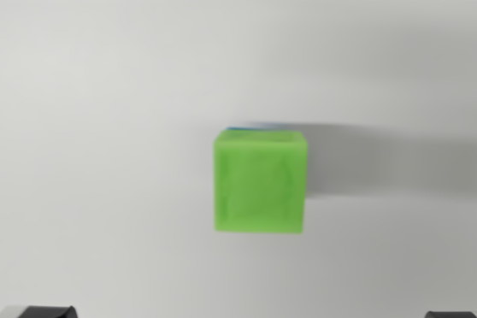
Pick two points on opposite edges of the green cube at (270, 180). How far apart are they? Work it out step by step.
Real span ≈ 5.2 cm
Edges: (214, 180), (305, 180)
Apparent span = 305 − 214 = 91 px
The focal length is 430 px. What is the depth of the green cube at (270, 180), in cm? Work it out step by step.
Depth = focal length × real span / apparent span = 430 × 5.2 / 91 = 24.6 cm
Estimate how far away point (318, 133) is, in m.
0.345
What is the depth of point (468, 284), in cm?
37.8
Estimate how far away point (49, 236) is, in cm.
36.9
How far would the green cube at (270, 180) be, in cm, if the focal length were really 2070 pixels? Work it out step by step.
Depth = focal length × real span / apparent span = 2070 × 5.2 / 91 = 118.3 cm
